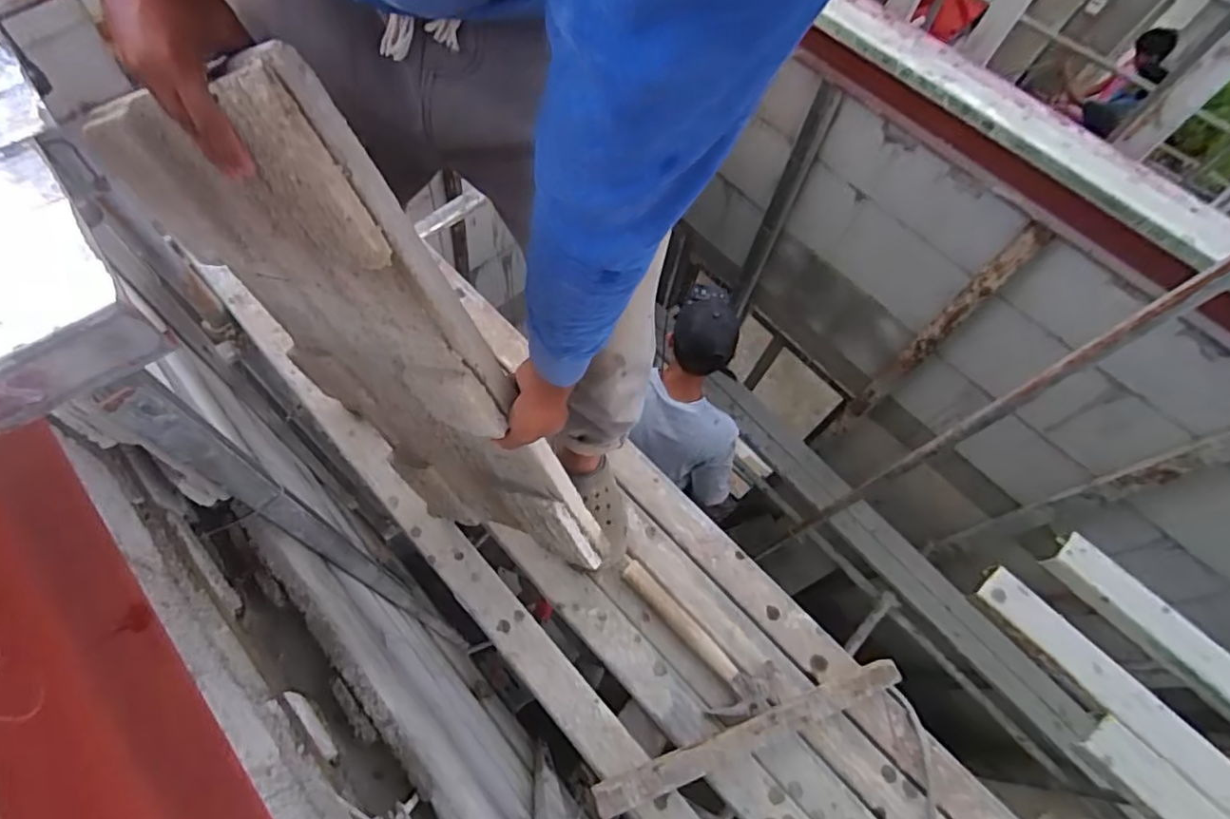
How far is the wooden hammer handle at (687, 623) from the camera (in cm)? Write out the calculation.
Endpoints: (626, 565), (735, 680)
Physical size ~ 26.9 cm
Size in the image = sqrt((735 - 626)**2 + (680 - 565)**2) = 158 px
Focal length ~ 620 px
Distance from the camera = focal length * physical size / size in the image = 620 * 26.9 / 158 = 105.6 cm
